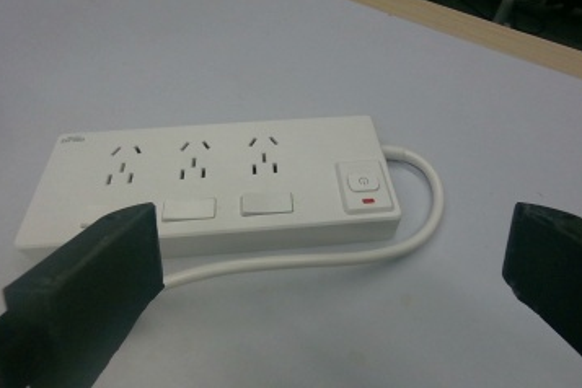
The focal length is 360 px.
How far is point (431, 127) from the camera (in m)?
0.28
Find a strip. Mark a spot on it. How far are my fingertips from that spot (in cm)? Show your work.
Where the fingertips would meet: at (325, 212), depth ≈ 11.2 cm
Strip: at (214, 181), depth ≈ 21.5 cm
Forward = object depth - fingertip depth = 21.5 - 11.2 = 10.3 cm
Right of the fingertips ≈ -5.9 cm
Down from the fingertips ≈ -1.3 cm
Straight-line distance = √(forward² + right² + down²) = √(10.3² + (-5.9)² + (-1.3)²) = 11.9 cm
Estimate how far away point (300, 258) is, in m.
0.18
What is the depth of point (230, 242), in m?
0.20
